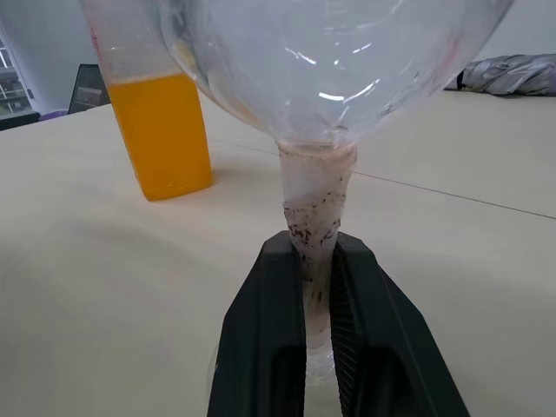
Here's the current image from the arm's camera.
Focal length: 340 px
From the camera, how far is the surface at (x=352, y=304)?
I'd estimate 2.6 in.
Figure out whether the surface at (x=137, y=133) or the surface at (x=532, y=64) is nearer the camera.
the surface at (x=137, y=133)
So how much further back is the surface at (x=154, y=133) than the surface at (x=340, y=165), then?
It's 6.3 in deeper.
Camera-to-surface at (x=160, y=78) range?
8.6 in from the camera.
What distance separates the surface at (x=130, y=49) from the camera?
Estimated at 8.2 in.
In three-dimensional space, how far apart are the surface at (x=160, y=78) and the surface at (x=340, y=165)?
Close to 7.5 in.
